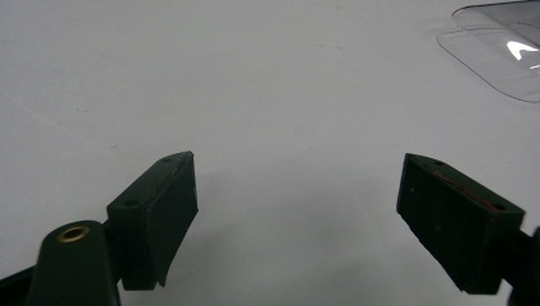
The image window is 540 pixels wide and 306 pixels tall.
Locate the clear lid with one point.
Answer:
(497, 58)

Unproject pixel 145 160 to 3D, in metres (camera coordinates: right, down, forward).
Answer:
(-0.072, 0.004, 0.161)

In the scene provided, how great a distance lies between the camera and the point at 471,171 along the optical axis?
17.7 centimetres

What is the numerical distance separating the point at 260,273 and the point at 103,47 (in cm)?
21.5

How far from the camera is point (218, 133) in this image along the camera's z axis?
0.181 metres

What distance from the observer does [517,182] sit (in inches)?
6.80

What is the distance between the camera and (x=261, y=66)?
230mm

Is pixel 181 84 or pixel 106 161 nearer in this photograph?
pixel 106 161

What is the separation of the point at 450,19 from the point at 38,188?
40.3 centimetres

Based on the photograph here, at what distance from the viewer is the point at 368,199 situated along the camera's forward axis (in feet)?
0.525

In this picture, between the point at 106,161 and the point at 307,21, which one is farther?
the point at 307,21

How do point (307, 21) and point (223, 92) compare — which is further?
point (307, 21)

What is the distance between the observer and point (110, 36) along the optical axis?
0.236 metres

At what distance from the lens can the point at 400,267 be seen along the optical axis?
138mm

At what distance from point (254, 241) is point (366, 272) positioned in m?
0.057

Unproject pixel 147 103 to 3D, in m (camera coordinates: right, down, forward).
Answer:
(-0.085, -0.034, 0.191)

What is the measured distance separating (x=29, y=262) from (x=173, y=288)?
59 millimetres

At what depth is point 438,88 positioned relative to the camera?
0.749ft
